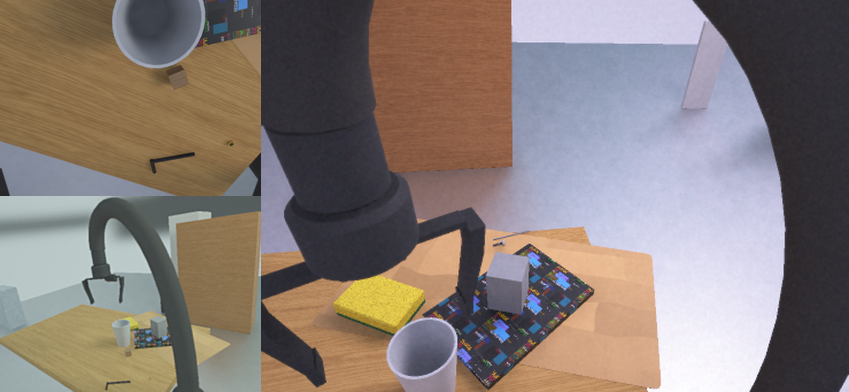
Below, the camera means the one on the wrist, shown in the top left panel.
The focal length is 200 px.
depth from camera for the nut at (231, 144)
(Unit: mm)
337

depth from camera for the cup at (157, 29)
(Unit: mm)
256

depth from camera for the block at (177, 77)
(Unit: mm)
265

